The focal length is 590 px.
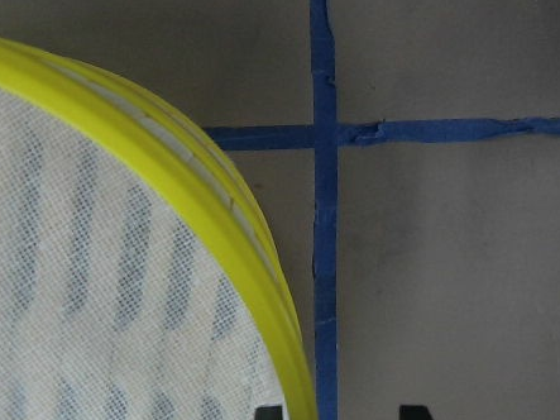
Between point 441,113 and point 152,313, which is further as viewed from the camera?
point 441,113

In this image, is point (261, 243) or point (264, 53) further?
point (264, 53)

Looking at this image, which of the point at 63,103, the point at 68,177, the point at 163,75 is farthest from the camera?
the point at 163,75

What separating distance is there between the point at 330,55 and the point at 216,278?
11.9 cm

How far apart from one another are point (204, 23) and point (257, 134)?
0.048 meters

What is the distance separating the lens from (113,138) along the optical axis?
0.126 m

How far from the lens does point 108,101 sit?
129 millimetres

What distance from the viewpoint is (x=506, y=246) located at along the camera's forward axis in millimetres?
264

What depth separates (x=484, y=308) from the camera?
26.9 cm

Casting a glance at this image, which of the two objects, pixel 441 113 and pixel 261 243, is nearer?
pixel 261 243

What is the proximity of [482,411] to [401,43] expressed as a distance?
0.177 metres

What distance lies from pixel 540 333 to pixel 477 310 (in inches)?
1.37

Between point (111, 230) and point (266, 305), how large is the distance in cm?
5.4

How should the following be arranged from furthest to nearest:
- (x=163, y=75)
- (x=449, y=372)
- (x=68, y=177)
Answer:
1. (x=449, y=372)
2. (x=163, y=75)
3. (x=68, y=177)

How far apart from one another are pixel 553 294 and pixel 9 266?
230 millimetres

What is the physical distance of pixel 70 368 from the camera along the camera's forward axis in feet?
0.568

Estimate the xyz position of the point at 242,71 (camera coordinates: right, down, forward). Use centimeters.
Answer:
(-1.5, -5.6, 24.1)

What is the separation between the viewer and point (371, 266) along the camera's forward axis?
26.1cm

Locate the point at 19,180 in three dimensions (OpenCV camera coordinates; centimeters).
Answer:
(-6.9, -0.8, 15.8)

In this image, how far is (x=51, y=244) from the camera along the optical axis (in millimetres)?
163

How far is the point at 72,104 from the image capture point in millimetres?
125

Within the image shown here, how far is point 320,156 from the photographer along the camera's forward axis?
250 millimetres

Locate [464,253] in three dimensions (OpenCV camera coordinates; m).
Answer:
(0.083, 0.020, 0.263)
